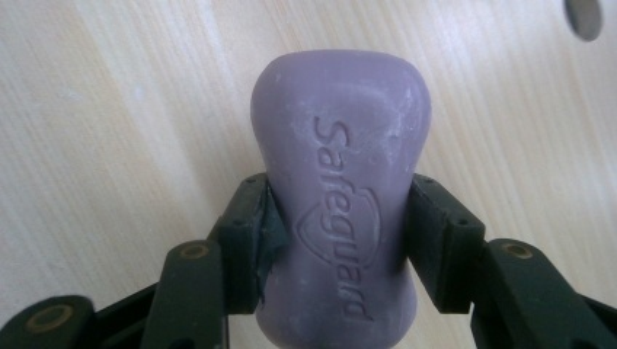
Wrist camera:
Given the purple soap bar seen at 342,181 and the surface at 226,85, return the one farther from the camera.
The surface at 226,85.
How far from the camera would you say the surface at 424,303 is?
0.187 m.
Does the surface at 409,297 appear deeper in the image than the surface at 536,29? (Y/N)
N.
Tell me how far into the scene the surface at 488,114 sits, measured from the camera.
0.210 m.
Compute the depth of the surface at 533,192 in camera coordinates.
0.227 m.
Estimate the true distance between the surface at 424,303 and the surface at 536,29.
0.212 m.
